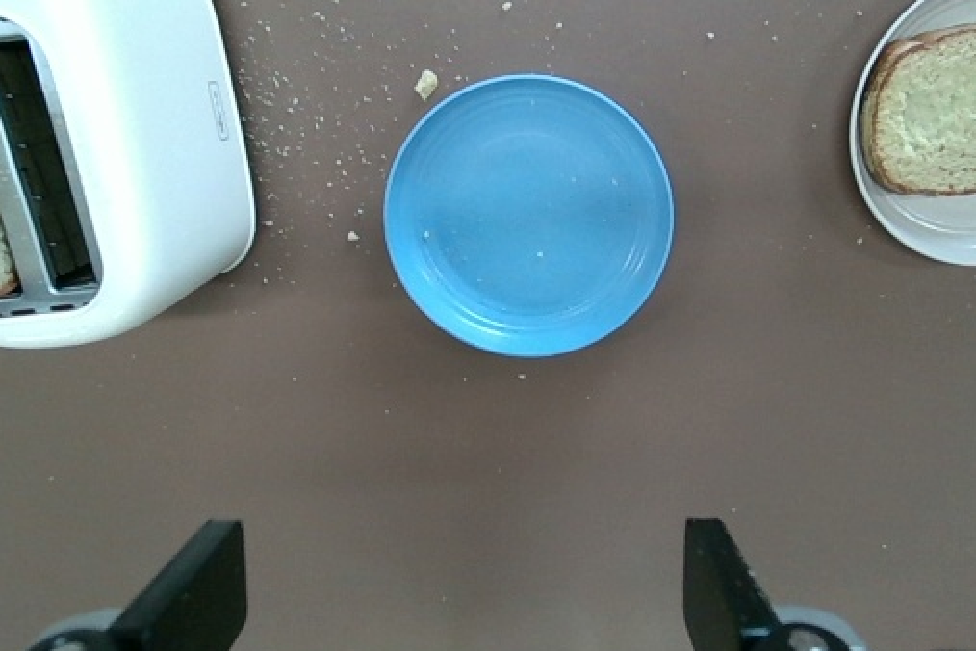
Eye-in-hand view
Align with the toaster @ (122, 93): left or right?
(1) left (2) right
1
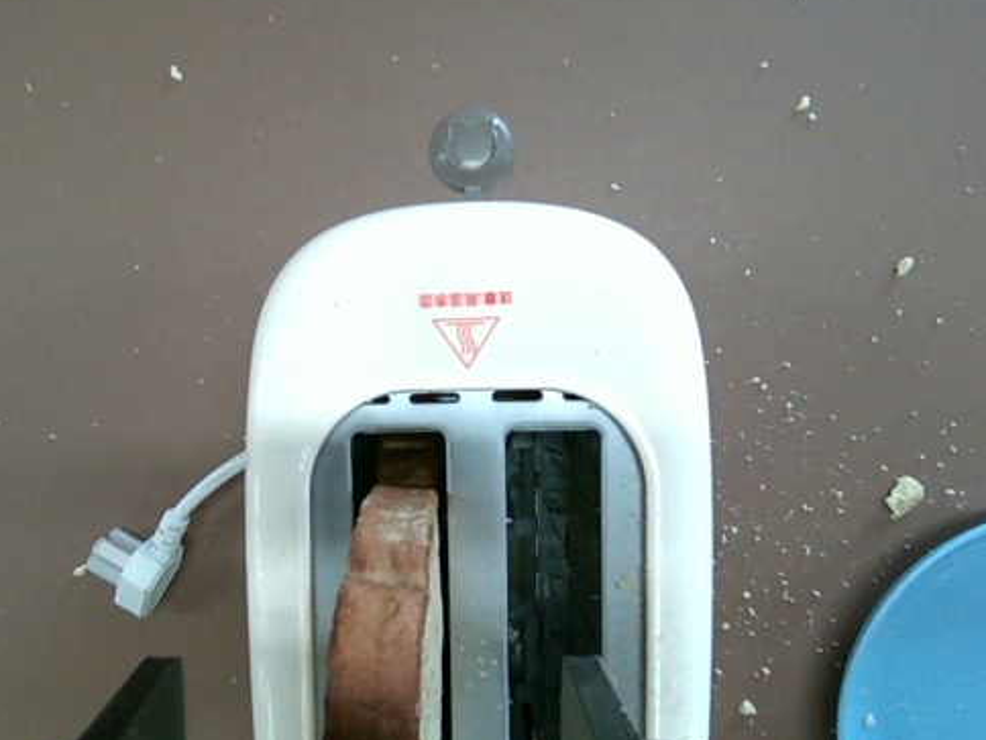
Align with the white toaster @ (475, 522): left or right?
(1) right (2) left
1
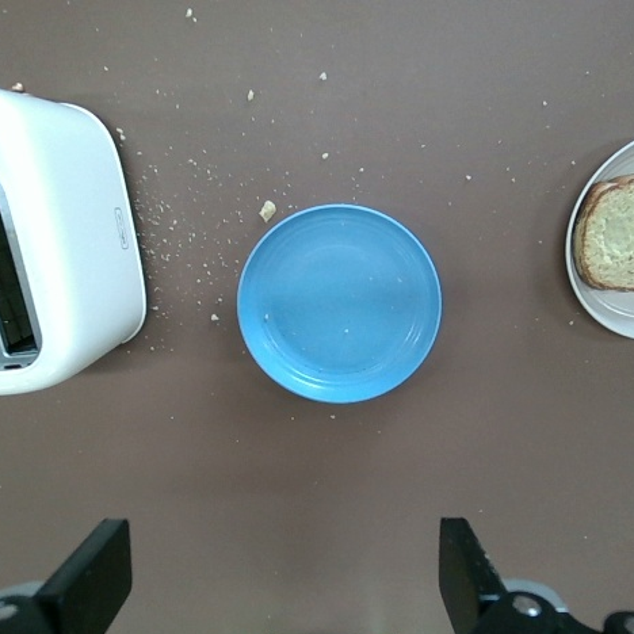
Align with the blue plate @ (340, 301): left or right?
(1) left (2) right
2
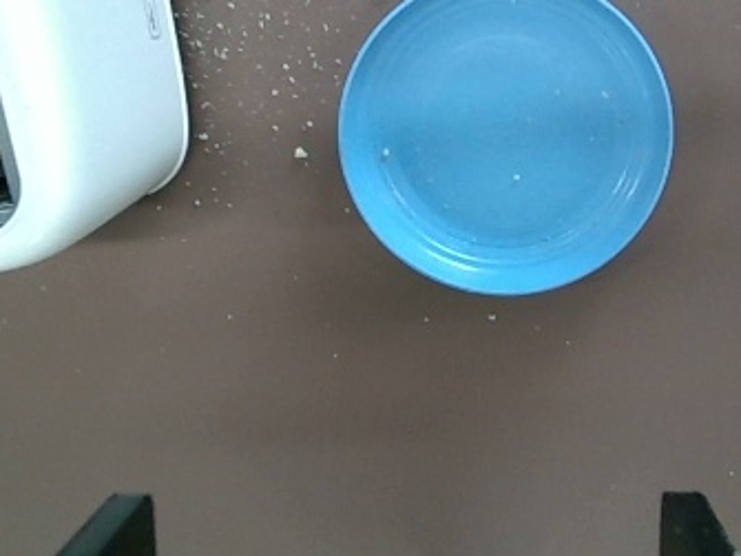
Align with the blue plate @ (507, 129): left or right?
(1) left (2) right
2
